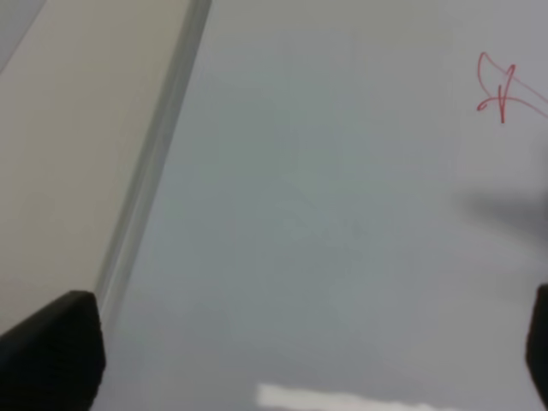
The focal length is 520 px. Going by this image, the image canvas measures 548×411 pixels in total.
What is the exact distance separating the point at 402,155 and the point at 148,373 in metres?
0.258

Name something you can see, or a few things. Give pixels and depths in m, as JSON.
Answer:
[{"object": "notes", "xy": [500, 90], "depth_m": 0.483}]

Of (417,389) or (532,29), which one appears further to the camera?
(532,29)

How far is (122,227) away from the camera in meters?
0.376

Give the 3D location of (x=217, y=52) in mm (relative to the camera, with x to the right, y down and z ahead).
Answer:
(-57, -144, 479)

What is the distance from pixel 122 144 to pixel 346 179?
0.596 ft

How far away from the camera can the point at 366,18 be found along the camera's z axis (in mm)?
522

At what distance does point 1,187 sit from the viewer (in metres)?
0.386

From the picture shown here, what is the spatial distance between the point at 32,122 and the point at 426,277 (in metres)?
0.329

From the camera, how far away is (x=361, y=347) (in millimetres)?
334

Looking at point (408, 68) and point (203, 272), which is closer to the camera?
point (203, 272)

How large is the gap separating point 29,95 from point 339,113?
0.261 meters

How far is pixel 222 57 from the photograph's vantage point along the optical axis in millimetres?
476

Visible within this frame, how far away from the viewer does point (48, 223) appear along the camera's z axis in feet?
1.220

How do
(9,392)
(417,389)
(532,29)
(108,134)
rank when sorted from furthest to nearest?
(532,29), (108,134), (417,389), (9,392)

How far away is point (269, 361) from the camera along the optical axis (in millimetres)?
324

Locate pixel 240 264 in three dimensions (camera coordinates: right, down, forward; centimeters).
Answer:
(-2.7, 3.9, 36.5)

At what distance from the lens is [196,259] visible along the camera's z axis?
364 mm
